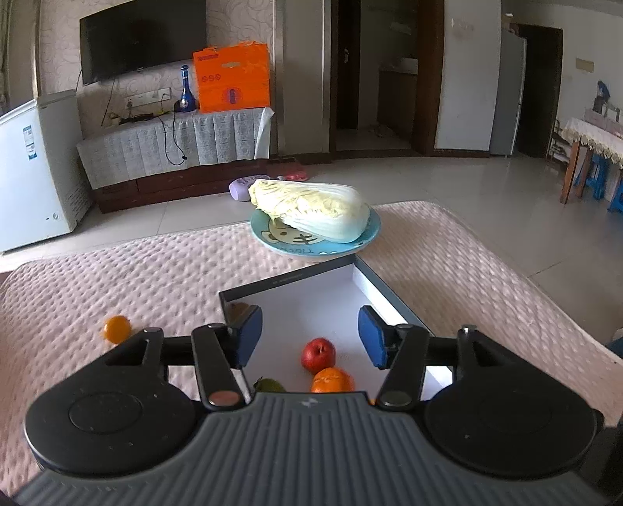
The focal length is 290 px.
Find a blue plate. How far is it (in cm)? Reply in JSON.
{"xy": [306, 248], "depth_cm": 42.5}
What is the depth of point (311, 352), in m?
0.253
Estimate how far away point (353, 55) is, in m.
2.766
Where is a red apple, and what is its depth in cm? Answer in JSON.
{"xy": [319, 352], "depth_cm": 25.2}
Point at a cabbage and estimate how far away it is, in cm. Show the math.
Pixel: (334, 213)
Edge pixels: (304, 232), (312, 183)
Apparent size = √((312 − 304)² + (232 − 183)²) = 50 px
Actual size ≈ 7.5 cm
Depth = focal length × actual size ÷ apparent size = 290 × 7.5 ÷ 50 = 43.5 cm
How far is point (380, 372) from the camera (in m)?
0.264
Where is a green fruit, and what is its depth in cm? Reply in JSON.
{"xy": [264, 383], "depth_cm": 23.0}
